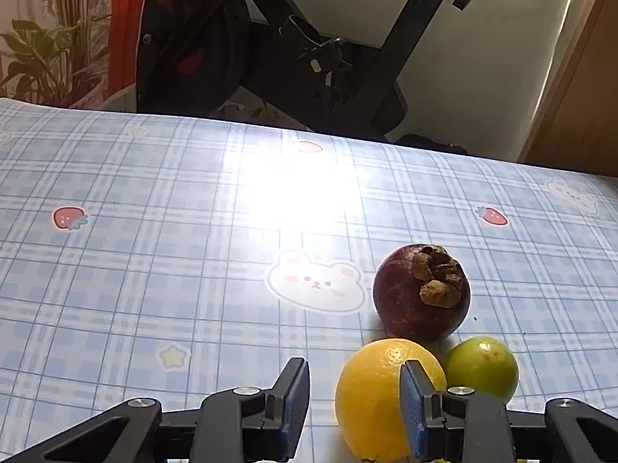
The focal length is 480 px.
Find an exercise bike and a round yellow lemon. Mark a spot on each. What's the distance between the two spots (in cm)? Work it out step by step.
Exercise bike: at (203, 47), depth ≈ 103.4 cm
Round yellow lemon: at (366, 405), depth ≈ 21.3 cm
Difference across the image ≈ 68.0 cm
Depth difference = 103.4 - 21.3 = 82.1 cm
Straight-line distance = sqrt(difference across the image^2 + depth difference^2) = sqrt(68.0^2 + 82.1^2) = 106.6 cm
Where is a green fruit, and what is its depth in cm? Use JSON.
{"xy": [483, 364], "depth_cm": 24.7}
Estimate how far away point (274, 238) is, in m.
0.341
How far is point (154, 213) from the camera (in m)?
0.333
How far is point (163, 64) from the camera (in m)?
1.071
